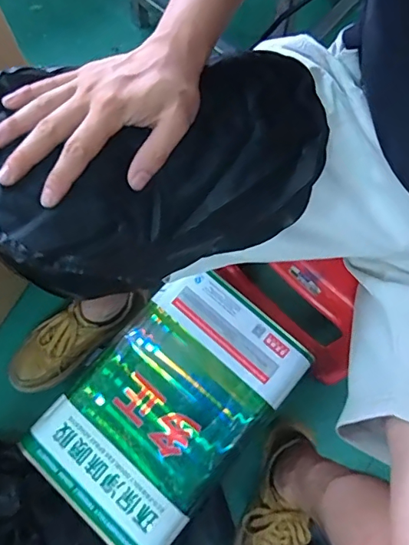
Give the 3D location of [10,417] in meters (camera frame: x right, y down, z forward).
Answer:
(-0.347, 0.258, 0.848)

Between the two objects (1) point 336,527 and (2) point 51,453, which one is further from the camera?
(2) point 51,453

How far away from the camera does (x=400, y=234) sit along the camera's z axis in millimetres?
465

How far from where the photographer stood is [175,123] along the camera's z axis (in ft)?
1.209

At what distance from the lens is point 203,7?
0.379 meters

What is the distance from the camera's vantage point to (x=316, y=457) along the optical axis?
2.235ft

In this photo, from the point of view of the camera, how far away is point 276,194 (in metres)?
0.431

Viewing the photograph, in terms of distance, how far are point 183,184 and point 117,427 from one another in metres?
0.374

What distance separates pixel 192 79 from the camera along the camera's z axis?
38.6cm

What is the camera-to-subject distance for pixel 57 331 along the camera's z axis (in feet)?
2.563

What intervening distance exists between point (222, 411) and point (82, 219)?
1.211ft

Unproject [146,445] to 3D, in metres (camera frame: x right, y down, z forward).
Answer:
(-0.075, 0.224, 0.620)

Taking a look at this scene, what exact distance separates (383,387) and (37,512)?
553 mm

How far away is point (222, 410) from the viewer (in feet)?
2.088

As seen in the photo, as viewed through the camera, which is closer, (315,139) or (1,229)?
(1,229)

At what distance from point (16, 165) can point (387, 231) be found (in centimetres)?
34.8

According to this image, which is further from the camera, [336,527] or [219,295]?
[219,295]

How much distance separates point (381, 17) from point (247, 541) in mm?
746

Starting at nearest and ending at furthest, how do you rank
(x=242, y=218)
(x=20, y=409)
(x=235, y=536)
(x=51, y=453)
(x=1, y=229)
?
(x=1, y=229), (x=242, y=218), (x=51, y=453), (x=235, y=536), (x=20, y=409)

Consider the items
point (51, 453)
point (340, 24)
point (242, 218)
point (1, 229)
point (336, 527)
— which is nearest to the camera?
point (1, 229)

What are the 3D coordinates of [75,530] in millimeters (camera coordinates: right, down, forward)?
(-189, 377, 706)

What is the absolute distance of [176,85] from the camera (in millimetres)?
371

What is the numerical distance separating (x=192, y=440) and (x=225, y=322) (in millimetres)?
163
